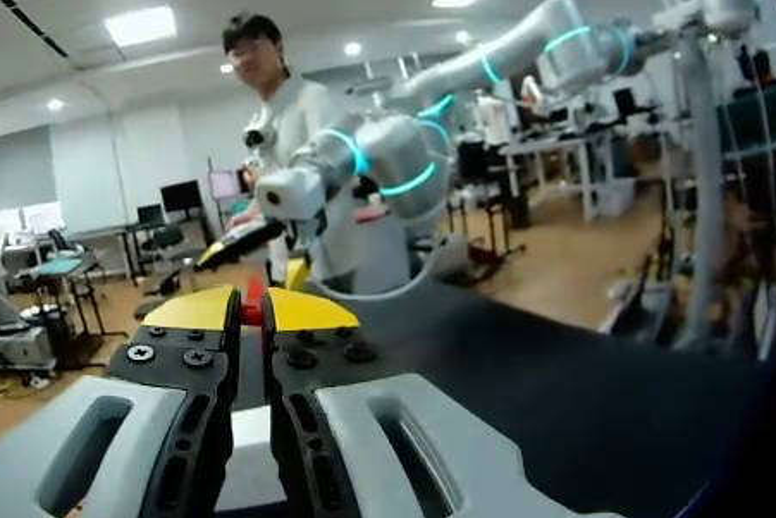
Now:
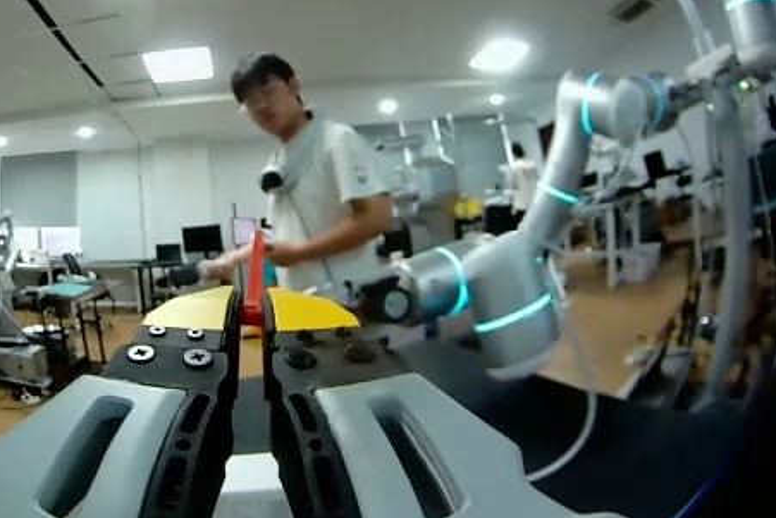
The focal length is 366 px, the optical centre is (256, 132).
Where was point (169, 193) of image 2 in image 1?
[144, 155]
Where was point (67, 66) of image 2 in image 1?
[30, 42]
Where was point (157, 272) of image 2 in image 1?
[141, 236]
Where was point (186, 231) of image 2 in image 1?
[165, 191]
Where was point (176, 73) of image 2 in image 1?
[139, 34]
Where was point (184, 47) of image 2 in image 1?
[146, 8]
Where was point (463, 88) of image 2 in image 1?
[428, 27]
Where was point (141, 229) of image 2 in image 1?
[121, 194]
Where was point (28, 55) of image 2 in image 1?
out of view
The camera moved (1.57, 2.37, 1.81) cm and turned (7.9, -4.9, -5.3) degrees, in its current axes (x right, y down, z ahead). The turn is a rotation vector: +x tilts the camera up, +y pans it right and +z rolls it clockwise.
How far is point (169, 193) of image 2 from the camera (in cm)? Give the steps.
Same point in image 1: (144, 155)
Lens distortion: small
Without the rotation = (144, 155) rotated by (-7.9, 4.9, 5.3) degrees = (172, 196)
Shift in x = 172 - 169 = 3 px, too small to triangulate
Depth by eye ≈ 505.1 cm
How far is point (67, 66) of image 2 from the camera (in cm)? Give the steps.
Same point in image 1: (30, 42)
Lens distortion: too large to triangulate
Depth by eye ≈ 293.9 cm
